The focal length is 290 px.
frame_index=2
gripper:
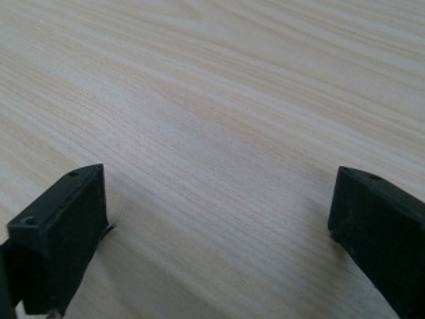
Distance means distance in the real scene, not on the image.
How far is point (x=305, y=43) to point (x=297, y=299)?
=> 4.8 inches
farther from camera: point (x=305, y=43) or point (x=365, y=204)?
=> point (x=305, y=43)
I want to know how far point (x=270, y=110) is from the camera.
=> 5.1 inches
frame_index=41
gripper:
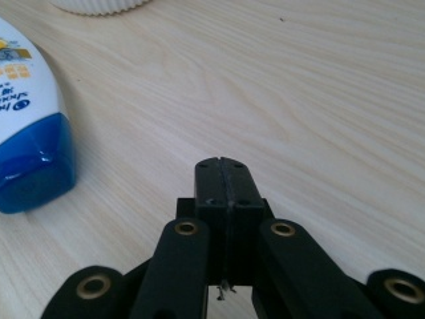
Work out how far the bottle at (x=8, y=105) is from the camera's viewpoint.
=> 6.3 inches
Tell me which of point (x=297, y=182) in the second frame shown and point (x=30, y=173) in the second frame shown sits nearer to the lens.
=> point (x=30, y=173) in the second frame shown
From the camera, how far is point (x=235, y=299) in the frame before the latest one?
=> 3.6 inches
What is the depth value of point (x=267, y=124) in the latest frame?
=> 7.3 inches
